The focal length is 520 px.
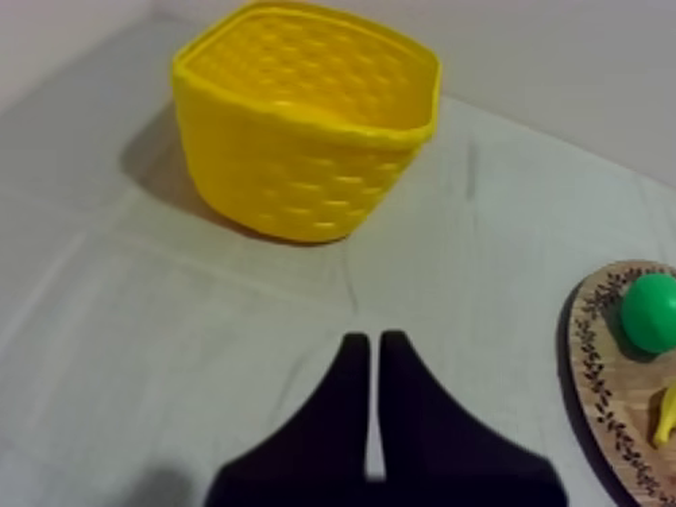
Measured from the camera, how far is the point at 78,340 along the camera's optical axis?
0.299m

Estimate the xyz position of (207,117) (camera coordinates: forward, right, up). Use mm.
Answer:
(331, -87, 89)

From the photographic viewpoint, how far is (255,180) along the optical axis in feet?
1.161

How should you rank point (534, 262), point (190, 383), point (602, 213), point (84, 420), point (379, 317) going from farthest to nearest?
point (602, 213) > point (534, 262) > point (379, 317) > point (190, 383) > point (84, 420)

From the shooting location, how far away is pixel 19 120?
1.464 feet

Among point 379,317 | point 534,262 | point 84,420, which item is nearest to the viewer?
point 84,420

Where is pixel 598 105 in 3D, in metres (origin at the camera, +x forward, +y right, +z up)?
(0.620, 0.348, 0.201)

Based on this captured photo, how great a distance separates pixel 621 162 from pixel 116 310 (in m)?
0.666

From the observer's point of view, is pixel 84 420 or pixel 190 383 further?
pixel 190 383

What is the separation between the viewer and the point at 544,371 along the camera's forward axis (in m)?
0.365

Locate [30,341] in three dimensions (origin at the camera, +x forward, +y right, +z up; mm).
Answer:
(287, -197, -55)

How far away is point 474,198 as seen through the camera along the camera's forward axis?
0.509 m

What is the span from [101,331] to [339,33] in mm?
356

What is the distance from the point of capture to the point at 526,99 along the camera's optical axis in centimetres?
64.2

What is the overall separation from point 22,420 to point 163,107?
1.175ft

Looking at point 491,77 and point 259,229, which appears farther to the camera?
point 491,77

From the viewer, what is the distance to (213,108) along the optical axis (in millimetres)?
322

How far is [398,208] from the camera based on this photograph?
1.538ft

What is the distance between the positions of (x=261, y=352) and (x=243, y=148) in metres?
0.133

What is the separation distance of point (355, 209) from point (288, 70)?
0.212 metres

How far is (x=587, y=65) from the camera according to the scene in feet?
1.939

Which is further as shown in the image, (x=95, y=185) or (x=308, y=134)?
(x=95, y=185)

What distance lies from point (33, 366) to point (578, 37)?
67.0 centimetres
